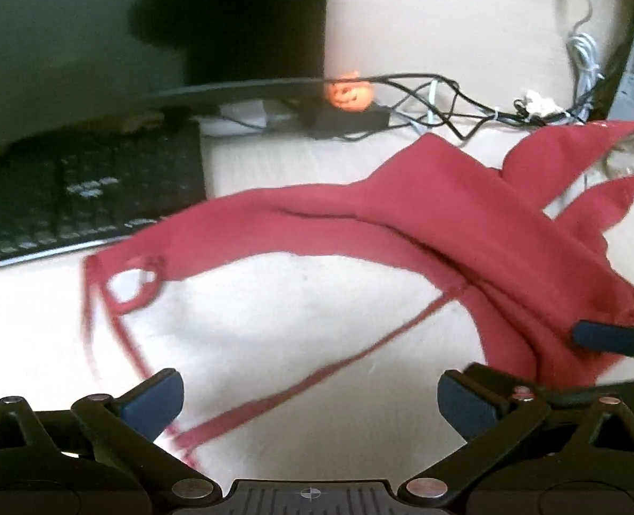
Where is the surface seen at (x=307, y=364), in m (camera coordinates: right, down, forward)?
(-0.007, 0.074, 0.270)

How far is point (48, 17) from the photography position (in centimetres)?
24.6

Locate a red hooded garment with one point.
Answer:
(415, 213)

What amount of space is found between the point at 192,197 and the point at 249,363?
15.9 cm

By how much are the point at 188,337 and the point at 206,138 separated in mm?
283

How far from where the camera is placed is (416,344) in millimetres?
286

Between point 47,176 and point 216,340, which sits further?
point 47,176

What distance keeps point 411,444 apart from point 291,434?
0.253 feet

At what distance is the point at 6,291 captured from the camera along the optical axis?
0.954ft

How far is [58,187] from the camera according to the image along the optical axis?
0.330 metres

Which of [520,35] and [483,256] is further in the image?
[520,35]

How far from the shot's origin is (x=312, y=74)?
360 millimetres

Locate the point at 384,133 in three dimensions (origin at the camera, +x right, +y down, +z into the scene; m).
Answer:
(0.088, -0.162, 0.505)

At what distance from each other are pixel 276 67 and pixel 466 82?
322 mm

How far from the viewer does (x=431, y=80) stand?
1.639ft

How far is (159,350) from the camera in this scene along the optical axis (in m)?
0.268

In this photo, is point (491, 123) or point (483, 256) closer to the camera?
point (483, 256)

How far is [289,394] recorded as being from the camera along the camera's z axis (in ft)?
0.832
